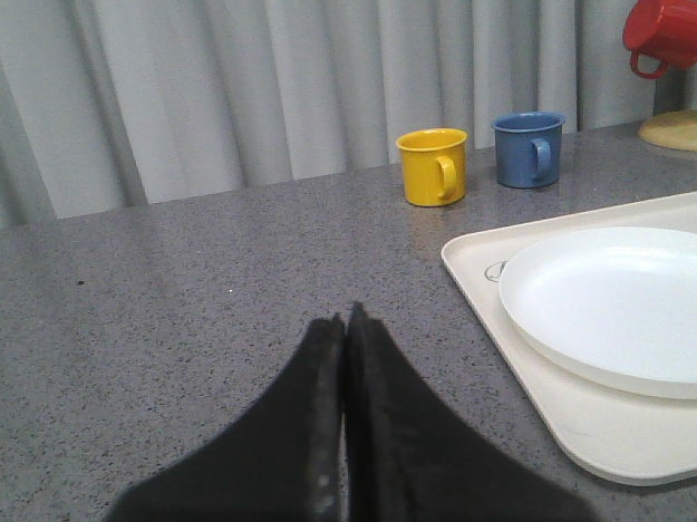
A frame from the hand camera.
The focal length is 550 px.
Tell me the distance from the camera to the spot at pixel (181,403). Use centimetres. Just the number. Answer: 36.1
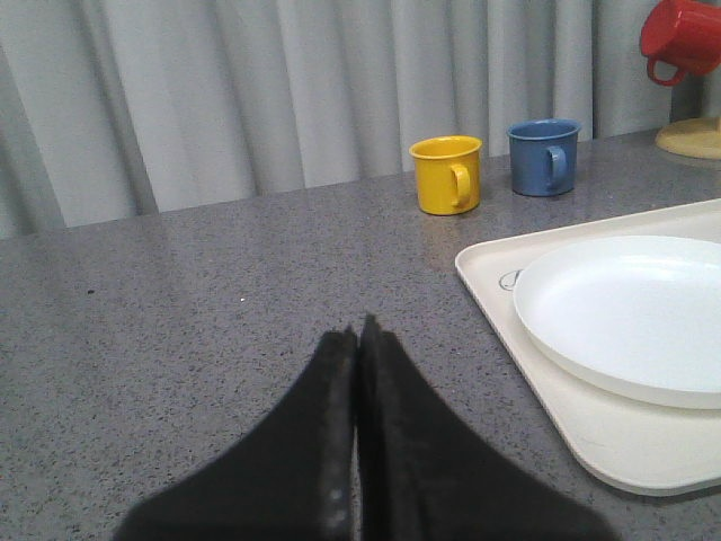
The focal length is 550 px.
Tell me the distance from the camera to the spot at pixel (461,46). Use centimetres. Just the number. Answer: 72.5
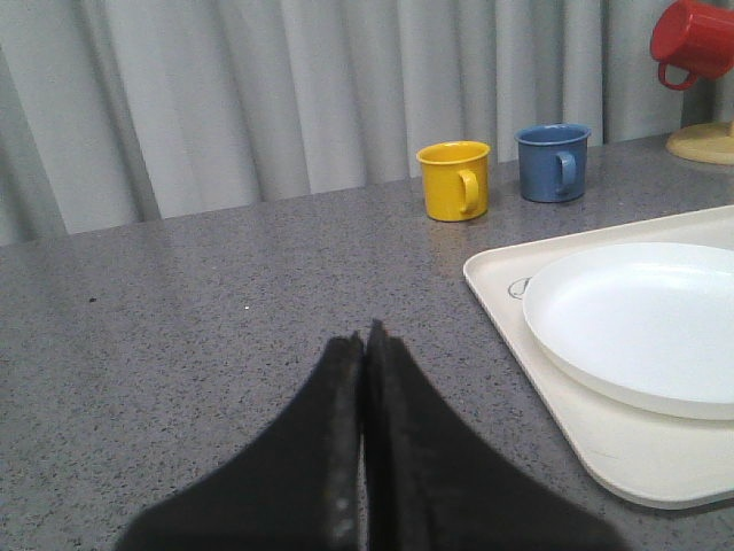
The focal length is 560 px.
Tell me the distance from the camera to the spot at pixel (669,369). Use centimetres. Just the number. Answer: 33.9
